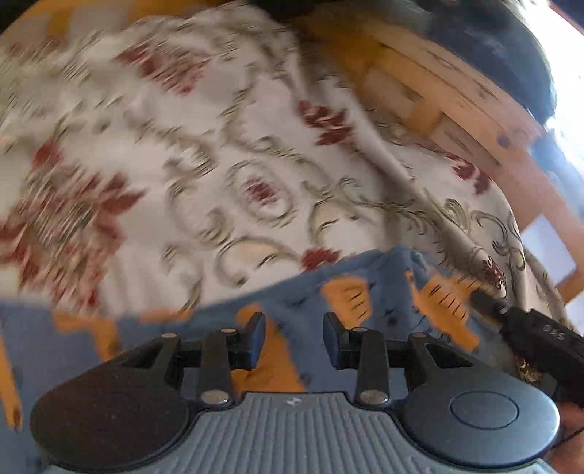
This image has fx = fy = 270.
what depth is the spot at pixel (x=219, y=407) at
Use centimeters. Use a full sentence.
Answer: From the lens, the spot at pixel (x=219, y=407) is about 5.6 centimeters away.
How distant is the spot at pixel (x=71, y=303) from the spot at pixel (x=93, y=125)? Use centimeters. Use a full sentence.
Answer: Measured in 3D, the distance from the spot at pixel (x=93, y=125) to the spot at pixel (x=71, y=303) is 20.9 centimeters.
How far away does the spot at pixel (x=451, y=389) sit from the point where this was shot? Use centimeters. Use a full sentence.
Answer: From the viewpoint of this photo, the spot at pixel (x=451, y=389) is 5.7 centimeters away.
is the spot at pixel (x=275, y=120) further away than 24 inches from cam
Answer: no
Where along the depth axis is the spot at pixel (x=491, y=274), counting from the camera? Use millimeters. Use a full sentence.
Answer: From the viewpoint of this photo, the spot at pixel (x=491, y=274) is 248 millimeters away.
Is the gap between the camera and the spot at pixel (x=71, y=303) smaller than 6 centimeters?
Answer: no
